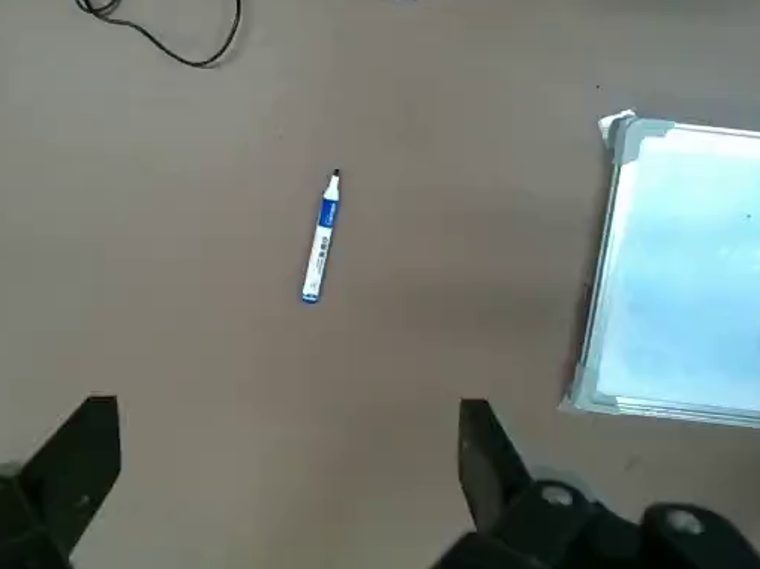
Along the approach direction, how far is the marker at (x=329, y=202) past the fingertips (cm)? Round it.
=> Approximately 42 cm
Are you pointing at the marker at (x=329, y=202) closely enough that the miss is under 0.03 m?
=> Yes
